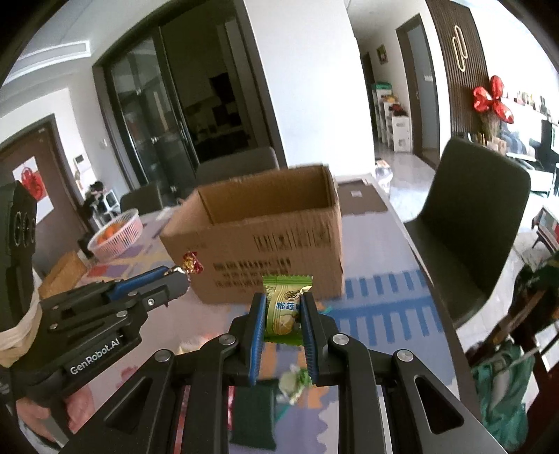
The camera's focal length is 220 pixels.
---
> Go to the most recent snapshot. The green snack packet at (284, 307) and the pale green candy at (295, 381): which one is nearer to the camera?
green snack packet
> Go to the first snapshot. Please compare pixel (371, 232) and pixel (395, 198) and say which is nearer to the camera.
pixel (371, 232)
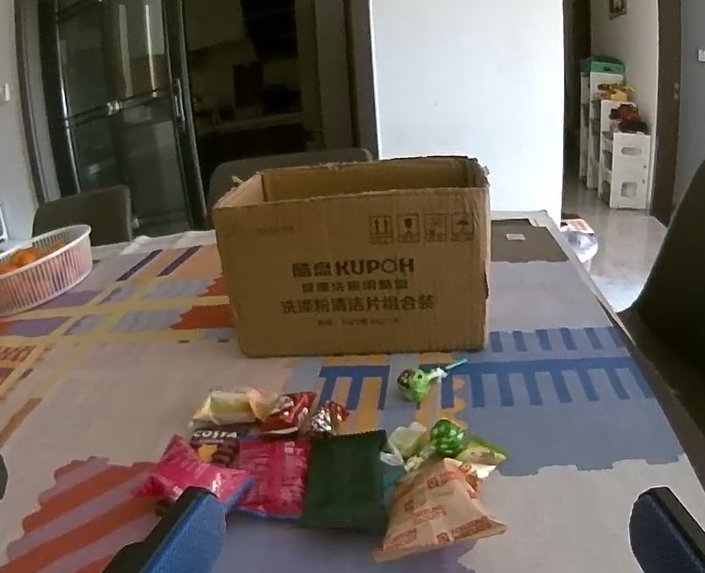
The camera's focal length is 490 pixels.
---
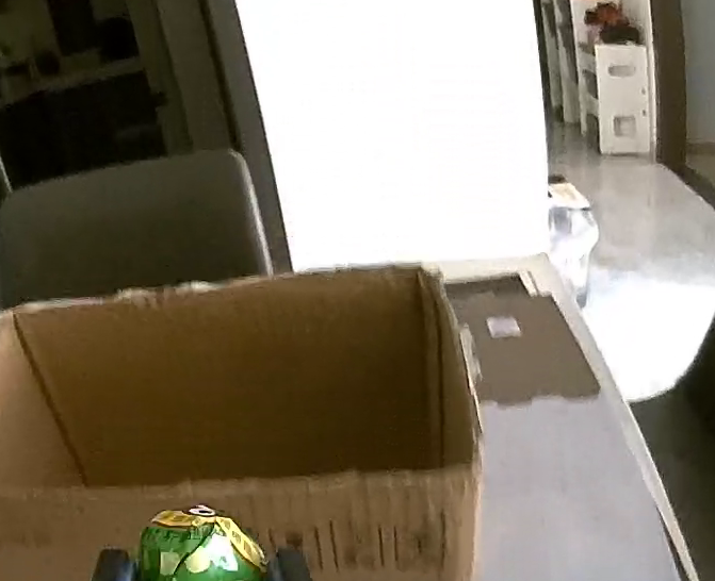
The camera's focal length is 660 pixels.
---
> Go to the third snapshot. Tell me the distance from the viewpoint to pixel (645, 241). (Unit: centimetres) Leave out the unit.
241.9
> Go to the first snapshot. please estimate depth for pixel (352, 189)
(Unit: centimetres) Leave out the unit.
55.7
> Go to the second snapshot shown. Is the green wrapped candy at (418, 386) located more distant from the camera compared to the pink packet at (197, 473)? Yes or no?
Yes.
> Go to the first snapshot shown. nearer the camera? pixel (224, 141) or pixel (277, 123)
pixel (277, 123)
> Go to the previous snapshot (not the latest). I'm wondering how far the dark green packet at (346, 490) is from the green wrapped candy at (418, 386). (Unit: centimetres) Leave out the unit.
11.1
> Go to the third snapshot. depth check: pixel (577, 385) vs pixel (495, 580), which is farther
pixel (577, 385)
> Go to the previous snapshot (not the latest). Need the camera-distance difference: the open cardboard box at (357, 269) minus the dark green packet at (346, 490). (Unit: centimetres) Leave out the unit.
12.7
